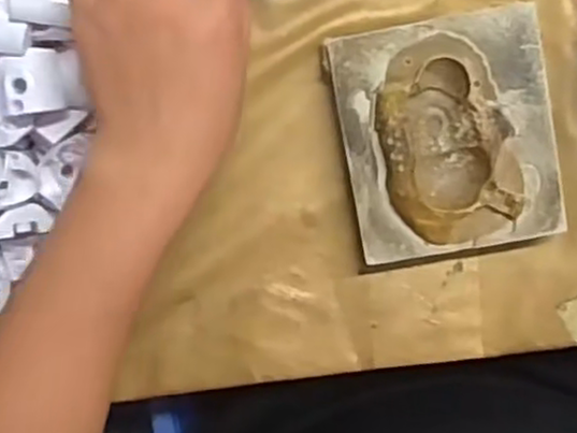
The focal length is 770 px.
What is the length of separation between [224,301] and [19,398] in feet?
0.444

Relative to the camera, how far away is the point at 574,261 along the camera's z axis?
40.4cm

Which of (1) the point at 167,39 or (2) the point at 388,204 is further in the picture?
(2) the point at 388,204

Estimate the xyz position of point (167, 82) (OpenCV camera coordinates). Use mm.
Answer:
(-49, -54, 311)

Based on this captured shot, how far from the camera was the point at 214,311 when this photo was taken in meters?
0.432

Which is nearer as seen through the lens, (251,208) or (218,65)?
(218,65)

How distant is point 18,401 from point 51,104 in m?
0.137

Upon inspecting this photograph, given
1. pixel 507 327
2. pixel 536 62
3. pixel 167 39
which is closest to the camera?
pixel 167 39

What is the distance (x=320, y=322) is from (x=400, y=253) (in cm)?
6.9

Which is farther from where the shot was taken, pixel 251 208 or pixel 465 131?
pixel 251 208

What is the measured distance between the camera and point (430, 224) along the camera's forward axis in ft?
1.251

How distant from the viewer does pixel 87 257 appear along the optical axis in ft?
1.043

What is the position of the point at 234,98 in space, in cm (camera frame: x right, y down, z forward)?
(-2.3, -5.0, 32.7)

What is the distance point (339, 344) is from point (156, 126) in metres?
0.181

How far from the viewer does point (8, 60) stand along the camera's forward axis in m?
0.361

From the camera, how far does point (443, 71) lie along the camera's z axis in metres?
0.373

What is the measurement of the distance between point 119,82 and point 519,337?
255mm

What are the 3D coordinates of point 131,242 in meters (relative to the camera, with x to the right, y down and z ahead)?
(-0.064, 0.011, 0.319)

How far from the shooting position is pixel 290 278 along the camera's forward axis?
42.7 centimetres

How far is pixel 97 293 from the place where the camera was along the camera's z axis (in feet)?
1.055

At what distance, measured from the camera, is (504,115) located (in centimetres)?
37.6

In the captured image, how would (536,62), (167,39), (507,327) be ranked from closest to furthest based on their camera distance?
(167,39)
(536,62)
(507,327)

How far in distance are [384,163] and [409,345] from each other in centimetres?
10.8
